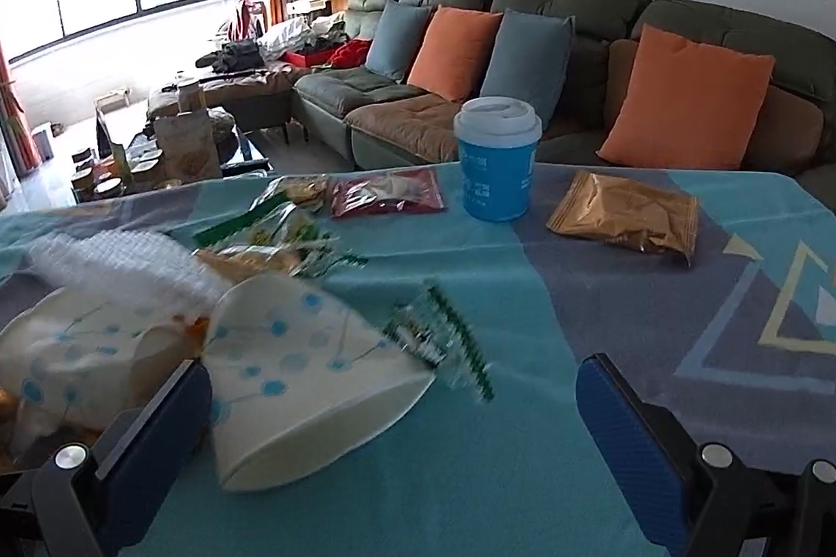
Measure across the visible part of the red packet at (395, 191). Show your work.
True span ≈ 8.4 cm
Edges: (330, 195), (439, 189)
Apparent span = sqrt((439 - 330)^2 + (195 - 189)^2) = 109 px
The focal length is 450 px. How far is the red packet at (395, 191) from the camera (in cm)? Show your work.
Depth = focal length * true span / apparent span = 450 * 8.4 / 109 = 34.7 cm
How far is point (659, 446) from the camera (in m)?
0.065
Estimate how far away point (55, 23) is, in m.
3.458
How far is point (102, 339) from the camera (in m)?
0.156
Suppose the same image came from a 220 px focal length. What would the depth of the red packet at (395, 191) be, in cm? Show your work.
Depth = focal length * true span / apparent span = 220 * 8.4 / 109 = 17.0 cm
